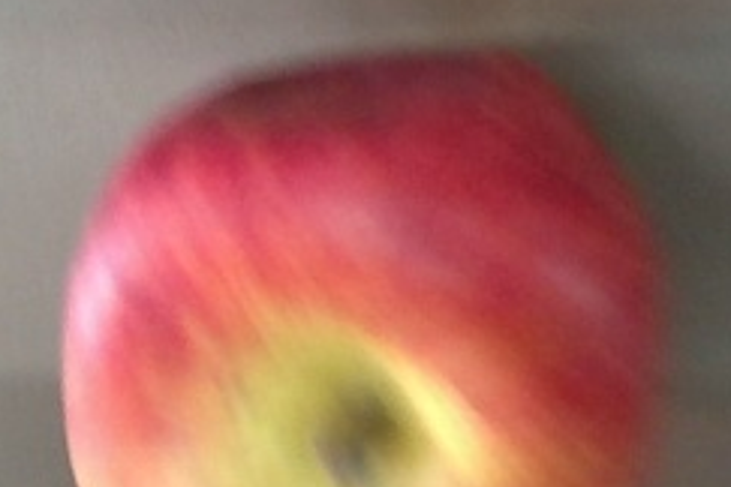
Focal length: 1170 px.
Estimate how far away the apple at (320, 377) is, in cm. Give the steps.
Physical size: about 6.2 cm
Endpoints: (64, 377), (657, 377)
Size in the image = 657 - 64 = 593 px
Depth = focal length * physical size / size in the image = 1170 * 6.2 / 593 = 12.2 cm
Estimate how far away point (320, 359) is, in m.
0.116
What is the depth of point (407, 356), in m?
0.114
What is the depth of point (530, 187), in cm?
11.7
